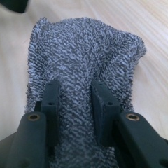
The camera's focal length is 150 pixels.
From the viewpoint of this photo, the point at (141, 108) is 5.1 in away.
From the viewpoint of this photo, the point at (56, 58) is 3.6 in away.
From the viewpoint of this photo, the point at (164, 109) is 5.1 in away.
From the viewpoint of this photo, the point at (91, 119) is 3.2 in away.
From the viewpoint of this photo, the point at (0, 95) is 5.2 in away.
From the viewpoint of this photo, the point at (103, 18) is 7.3 in away.
